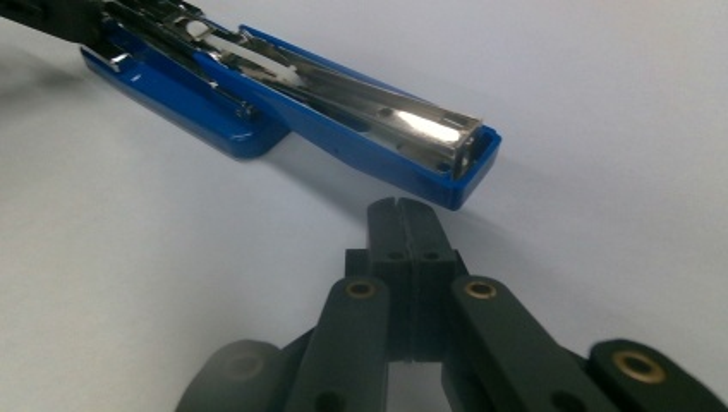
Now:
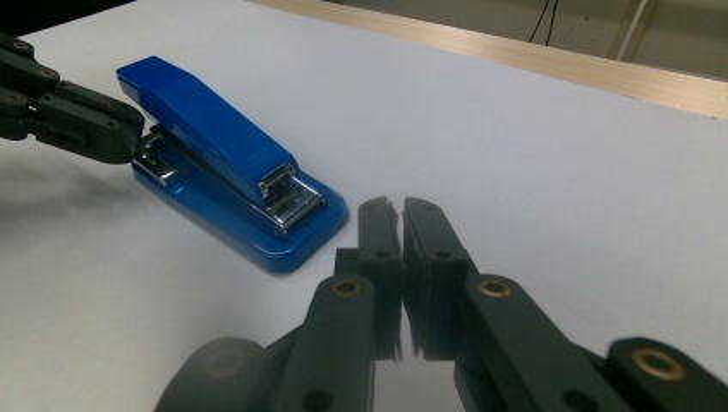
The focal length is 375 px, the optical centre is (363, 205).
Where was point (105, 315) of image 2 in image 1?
[61, 202]
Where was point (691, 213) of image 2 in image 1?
[689, 94]
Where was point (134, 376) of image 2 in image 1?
[95, 258]
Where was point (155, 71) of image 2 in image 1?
moved
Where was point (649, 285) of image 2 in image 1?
[635, 164]
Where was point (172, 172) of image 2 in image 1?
[125, 55]
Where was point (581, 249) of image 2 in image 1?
[567, 131]
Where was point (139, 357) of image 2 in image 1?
[99, 241]
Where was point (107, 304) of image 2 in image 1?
[62, 192]
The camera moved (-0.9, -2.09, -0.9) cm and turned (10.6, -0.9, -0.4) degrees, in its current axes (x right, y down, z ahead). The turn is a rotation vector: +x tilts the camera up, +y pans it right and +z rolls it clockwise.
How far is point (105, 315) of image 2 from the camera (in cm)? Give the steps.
In image 1: (61, 202)
Lens distortion: small
Corrected for the turn = (61, 202) rotated by (-10.6, 0.9, 0.4) degrees = (66, 270)
Disparity in y = 270 − 315 = -45 px
Pixels from centre = 270 − 205 = 65 px
Depth = (focal length × move down − pixels from centre × move ahead) ÷ disparity = (375 × (-2.09) − 65 × (-0.9)) ÷ (-45) = (-783.75 − (-58.5)) ÷ (-45) = -725.25 ÷ (-45) = 16.1 cm
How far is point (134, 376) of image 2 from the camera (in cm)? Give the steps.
In image 1: (95, 258)
Lens distortion: small
Corrected for the turn = (95, 258) rotated by (-10.6, 0.9, 0.4) degrees = (92, 329)
Disparity in y = 329 − 376 = -47 px
Pixels from centre = 329 − 205 = 124 px
Depth = (focal length × move down − pixels from centre × move ahead) ÷ disparity = (375 × (-2.09) − 124 × (-0.9)) ÷ (-47) = (-783.75 − (-111.6)) ÷ (-47) = -672.15 ÷ (-47) = 14.3 cm
